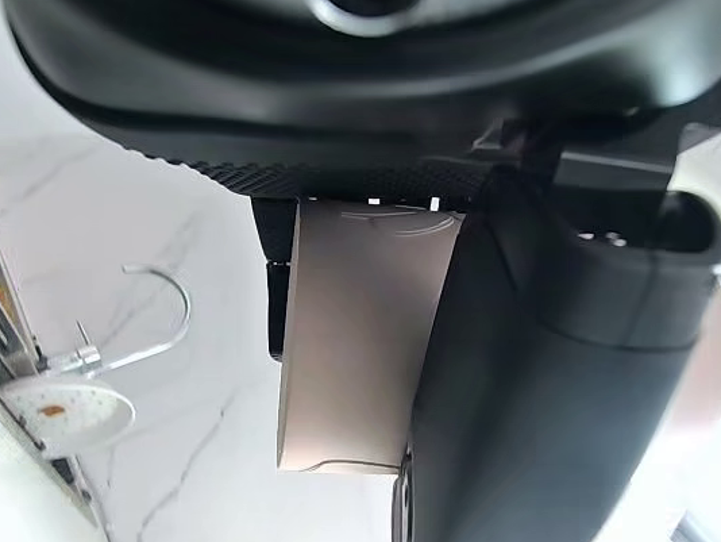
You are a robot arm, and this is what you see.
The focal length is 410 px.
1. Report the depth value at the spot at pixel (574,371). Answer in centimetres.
Roughly 5.8 cm from the viewpoint.
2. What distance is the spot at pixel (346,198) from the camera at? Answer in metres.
Looks like 0.098 m.
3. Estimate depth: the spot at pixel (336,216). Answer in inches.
Roughly 3.7 in.
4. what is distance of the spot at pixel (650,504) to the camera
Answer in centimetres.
I'd estimate 10.8 cm.
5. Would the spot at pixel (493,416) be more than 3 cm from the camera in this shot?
Yes
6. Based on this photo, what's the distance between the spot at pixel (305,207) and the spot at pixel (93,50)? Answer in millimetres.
Best guess: 49 mm.
